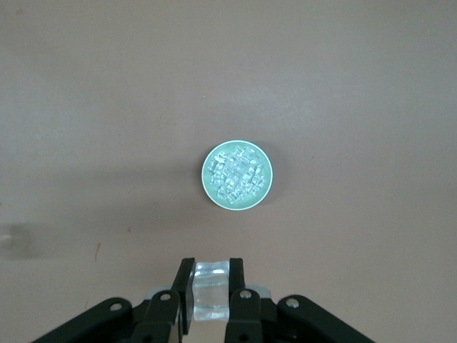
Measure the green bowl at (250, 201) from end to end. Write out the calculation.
Real size ≈ 13.7 cm
Edges: (201, 175), (272, 175)
Size in the image = 272 − 201 = 71 px
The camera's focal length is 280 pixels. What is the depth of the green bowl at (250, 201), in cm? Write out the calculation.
Depth = focal length × real size / size in the image = 280 × 13.7 / 71 = 54.0 cm
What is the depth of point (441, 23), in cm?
53.1
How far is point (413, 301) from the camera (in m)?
0.621
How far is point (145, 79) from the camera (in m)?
0.549
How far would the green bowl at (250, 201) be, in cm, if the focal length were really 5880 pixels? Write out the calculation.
Depth = focal length × real size / size in the image = 5880 × 13.7 / 71 = 1134.6 cm
